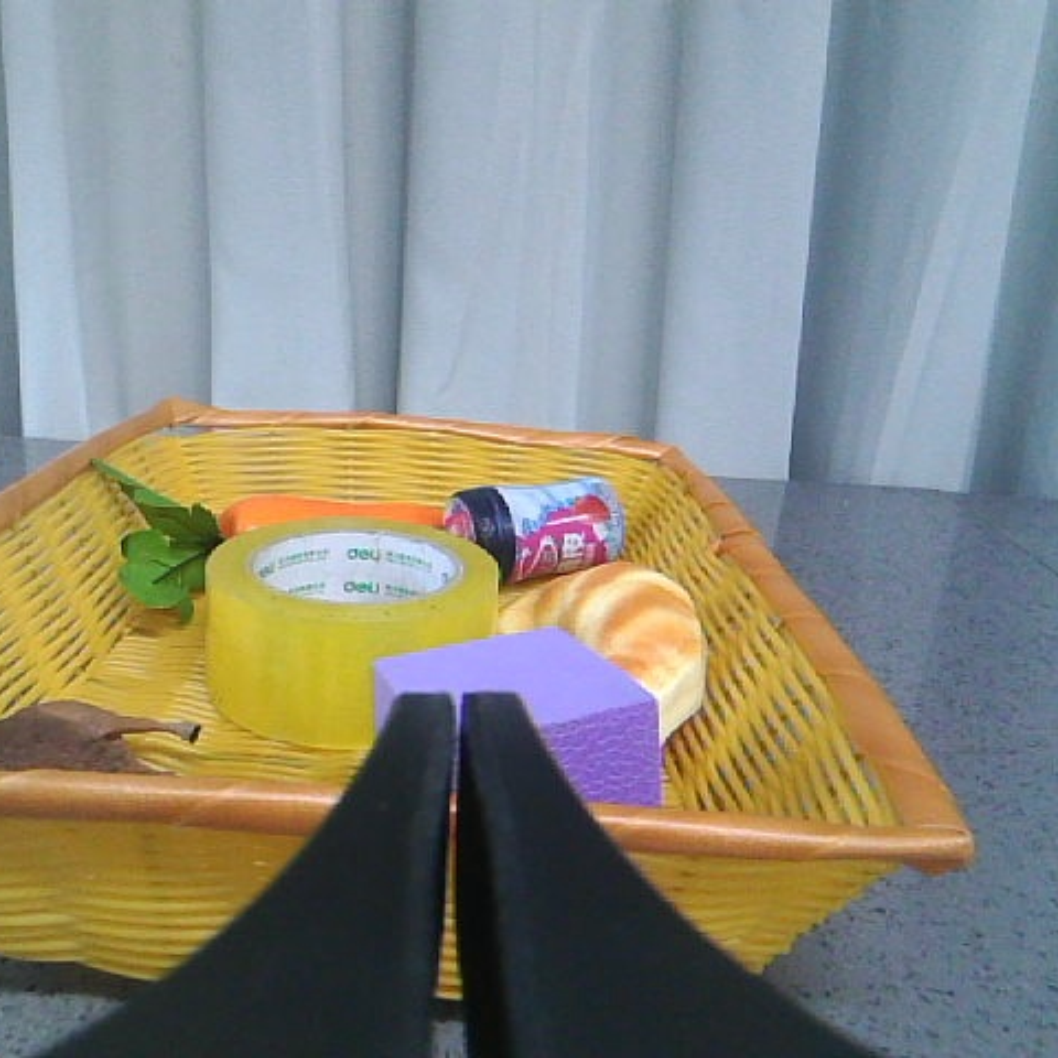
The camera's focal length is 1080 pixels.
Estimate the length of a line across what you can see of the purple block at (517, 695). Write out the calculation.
Physical size ≈ 7.7 cm
Endpoints: (399, 655), (659, 744)
Size in the image = √((659 - 399)² + (744 - 655)²) = 275 px
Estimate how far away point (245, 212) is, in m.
0.70
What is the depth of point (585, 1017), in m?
0.06
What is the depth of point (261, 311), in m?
0.73
